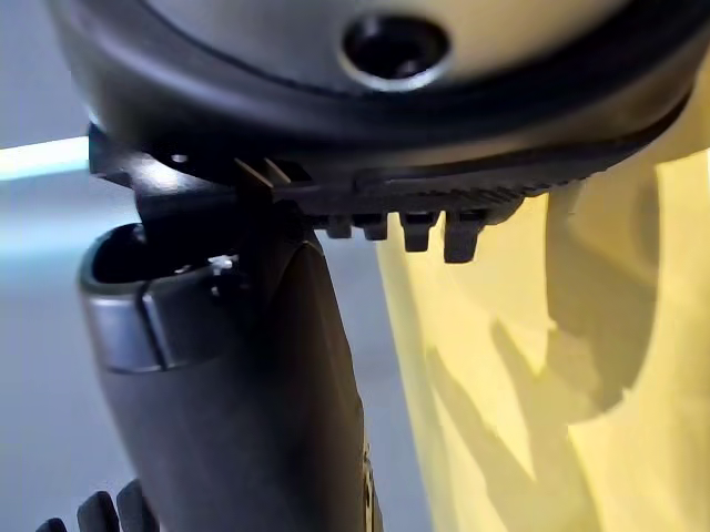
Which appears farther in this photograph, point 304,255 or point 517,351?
point 517,351

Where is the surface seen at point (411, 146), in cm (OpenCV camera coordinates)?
(0.8, -2.1, 5.6)

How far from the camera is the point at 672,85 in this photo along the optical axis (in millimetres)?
50

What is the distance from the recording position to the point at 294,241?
0.067m

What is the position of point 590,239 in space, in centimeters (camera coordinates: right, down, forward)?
(8.6, -1.2, 12.6)

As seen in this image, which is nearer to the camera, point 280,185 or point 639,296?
point 280,185

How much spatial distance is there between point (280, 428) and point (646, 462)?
0.141 m

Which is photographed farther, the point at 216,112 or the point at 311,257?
the point at 311,257

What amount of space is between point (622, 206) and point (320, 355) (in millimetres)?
110

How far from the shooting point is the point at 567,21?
0.043m

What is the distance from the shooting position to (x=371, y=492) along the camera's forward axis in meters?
0.108

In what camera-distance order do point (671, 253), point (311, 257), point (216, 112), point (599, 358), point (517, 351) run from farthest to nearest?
point (517, 351) > point (599, 358) > point (671, 253) > point (311, 257) > point (216, 112)

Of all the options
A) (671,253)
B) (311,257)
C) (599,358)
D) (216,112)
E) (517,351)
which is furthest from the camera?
(517,351)

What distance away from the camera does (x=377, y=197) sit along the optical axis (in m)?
0.076

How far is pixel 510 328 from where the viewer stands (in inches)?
7.54

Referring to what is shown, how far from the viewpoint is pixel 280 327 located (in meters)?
0.059

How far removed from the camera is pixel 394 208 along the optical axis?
0.278ft

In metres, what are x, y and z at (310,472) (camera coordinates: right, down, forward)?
(-0.010, 0.039, 0.065)

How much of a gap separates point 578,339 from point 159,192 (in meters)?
0.160

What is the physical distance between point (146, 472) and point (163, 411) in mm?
14

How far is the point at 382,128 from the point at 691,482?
0.145m

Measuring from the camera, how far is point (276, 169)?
6.2cm
